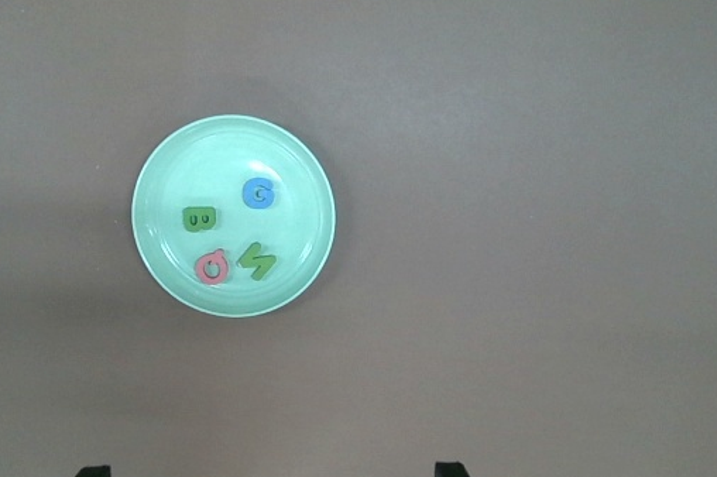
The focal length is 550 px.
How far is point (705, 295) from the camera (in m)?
0.587
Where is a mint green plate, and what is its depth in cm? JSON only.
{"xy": [232, 209], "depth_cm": 55.4}
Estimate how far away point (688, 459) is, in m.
0.630
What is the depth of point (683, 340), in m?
0.597
